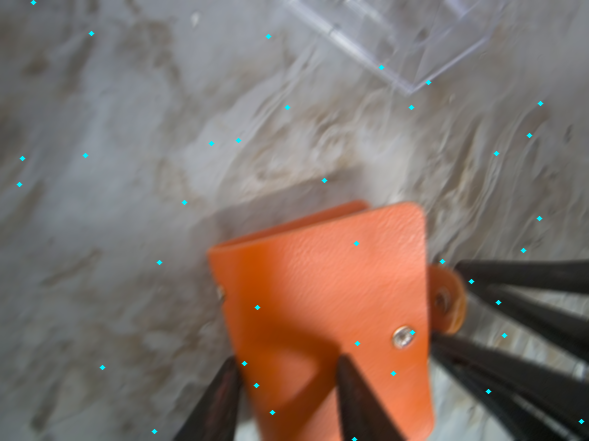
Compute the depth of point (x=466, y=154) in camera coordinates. 0.132m.
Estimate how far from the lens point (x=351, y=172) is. 0.109m.
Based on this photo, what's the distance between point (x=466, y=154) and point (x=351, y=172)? 0.069m.
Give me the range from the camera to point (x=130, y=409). 0.083m.
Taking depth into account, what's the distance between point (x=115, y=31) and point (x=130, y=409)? 0.117m.
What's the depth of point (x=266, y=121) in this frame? 0.095m.
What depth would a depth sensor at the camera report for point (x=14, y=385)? 0.072m.
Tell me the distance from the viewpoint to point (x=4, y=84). 0.069m.
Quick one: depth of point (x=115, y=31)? 0.078m.
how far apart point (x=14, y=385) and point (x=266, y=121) 0.115m.
